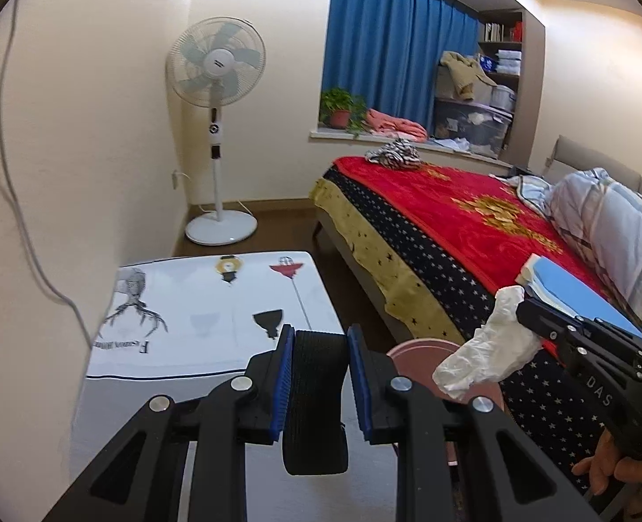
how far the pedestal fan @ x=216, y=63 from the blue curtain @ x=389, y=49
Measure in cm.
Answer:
Roughly 170cm.
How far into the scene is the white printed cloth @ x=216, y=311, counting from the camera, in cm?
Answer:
Looks like 49cm.
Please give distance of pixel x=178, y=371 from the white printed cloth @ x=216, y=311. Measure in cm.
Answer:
Roughly 15cm in a straight line.
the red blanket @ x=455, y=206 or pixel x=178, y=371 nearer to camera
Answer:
Pixel x=178, y=371, by the look of it.
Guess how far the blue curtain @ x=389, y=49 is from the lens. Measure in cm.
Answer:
Its depth is about 177cm.
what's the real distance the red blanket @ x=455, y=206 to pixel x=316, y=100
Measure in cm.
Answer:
I get 109cm.
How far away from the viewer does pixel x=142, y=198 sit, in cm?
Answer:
Close to 72cm.
